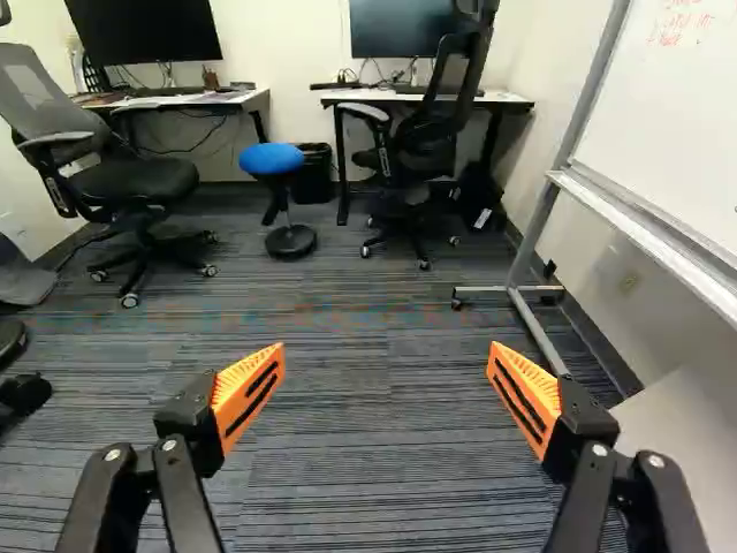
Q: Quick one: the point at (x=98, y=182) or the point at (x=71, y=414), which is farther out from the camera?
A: the point at (x=98, y=182)
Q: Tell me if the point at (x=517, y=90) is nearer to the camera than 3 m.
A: yes
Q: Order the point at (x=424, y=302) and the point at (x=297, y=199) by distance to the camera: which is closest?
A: the point at (x=424, y=302)
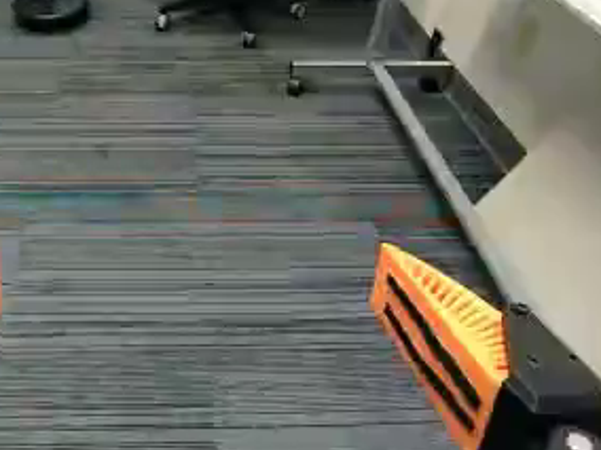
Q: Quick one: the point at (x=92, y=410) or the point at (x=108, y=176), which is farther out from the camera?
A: the point at (x=108, y=176)
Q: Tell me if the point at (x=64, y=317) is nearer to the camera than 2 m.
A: yes
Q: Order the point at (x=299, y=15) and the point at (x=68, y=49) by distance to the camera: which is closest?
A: the point at (x=68, y=49)
